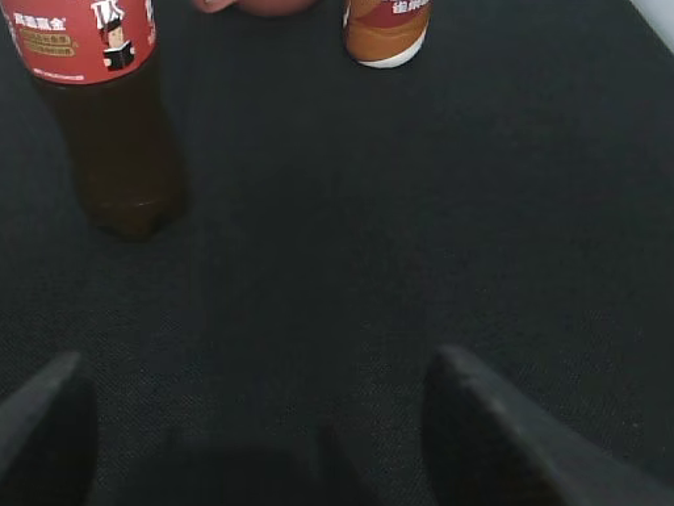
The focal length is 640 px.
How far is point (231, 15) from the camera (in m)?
0.375
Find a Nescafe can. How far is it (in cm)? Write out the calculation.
Location: (388, 16)
Edge pixels: (343, 21), (428, 21)
Size in the image = 428 − 343 = 85 px
Actual size ≈ 4.3 cm
Distance = focal length × actual size ÷ size in the image = 640 × 4.3 ÷ 85 = 32.4 cm
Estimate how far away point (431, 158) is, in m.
0.301
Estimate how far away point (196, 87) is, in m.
0.339
